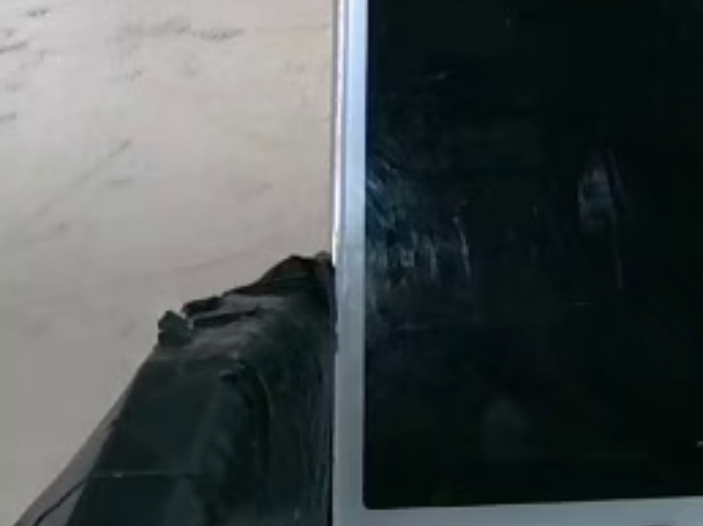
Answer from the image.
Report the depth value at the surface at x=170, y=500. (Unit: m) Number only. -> 0.066
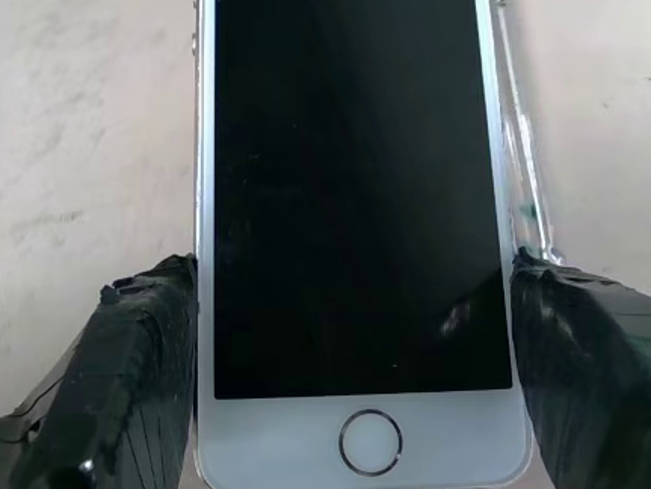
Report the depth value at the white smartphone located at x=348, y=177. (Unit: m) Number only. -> 0.105
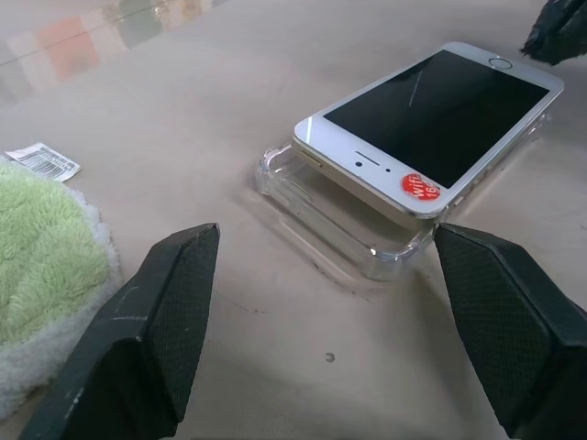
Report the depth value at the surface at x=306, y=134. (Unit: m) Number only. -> 0.117
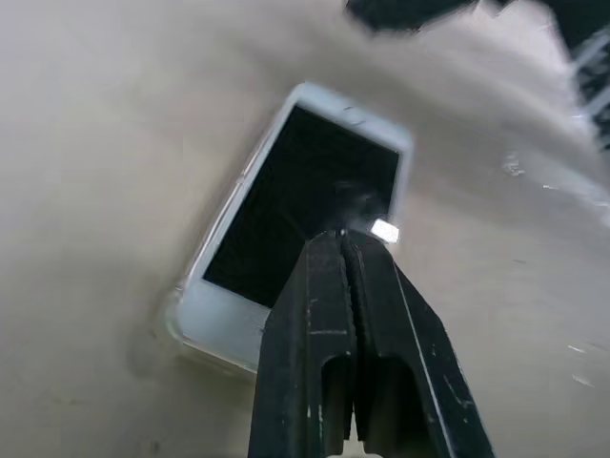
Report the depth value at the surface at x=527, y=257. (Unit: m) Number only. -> 0.161
